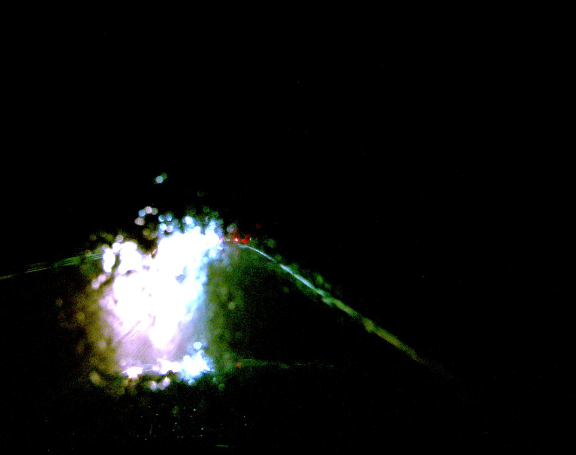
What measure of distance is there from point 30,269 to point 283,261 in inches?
392

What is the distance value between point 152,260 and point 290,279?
6263mm

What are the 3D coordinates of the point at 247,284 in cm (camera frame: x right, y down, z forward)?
(-118, 166, 1007)

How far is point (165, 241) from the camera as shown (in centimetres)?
1376

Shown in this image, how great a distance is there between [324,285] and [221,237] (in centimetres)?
1679

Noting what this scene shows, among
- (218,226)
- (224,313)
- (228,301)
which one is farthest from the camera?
(218,226)

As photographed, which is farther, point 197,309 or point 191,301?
point 191,301

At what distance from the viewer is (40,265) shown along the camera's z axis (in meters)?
9.27

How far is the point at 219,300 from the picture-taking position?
7715 millimetres

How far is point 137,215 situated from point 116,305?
3603 centimetres

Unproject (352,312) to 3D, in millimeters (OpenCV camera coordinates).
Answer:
(1176, 1563, 6634)

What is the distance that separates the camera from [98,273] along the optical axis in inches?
504

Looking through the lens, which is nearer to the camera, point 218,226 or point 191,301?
point 191,301

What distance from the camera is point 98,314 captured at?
6254 mm

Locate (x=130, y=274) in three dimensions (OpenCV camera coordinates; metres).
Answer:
(-6.36, 1.91, 13.03)

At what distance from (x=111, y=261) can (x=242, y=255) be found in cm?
1044

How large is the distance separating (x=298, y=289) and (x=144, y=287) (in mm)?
7302

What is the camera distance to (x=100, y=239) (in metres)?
12.7

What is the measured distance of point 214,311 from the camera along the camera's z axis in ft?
21.8

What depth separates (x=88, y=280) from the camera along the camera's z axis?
35.9 ft

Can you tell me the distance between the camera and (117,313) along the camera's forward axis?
6223 mm

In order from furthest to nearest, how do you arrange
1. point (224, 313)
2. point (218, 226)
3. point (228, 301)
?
point (218, 226) > point (228, 301) > point (224, 313)
